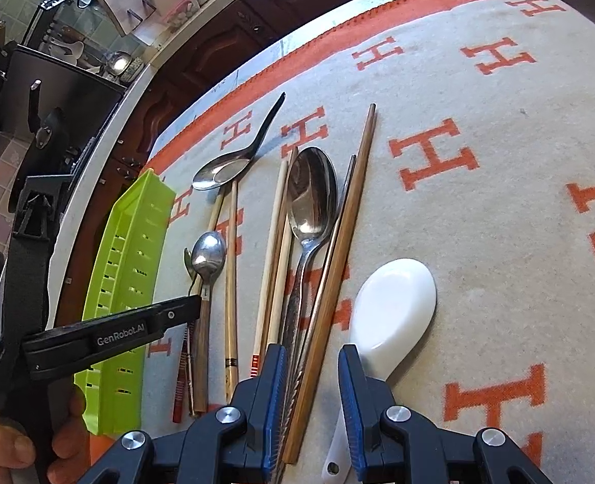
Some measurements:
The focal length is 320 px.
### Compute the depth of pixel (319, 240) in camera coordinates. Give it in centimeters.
19.0cm

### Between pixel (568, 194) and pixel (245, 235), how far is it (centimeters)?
22.1cm

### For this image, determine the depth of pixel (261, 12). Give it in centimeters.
71.7cm

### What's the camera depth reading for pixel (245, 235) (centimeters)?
24.6cm

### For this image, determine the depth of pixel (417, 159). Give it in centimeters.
17.6cm

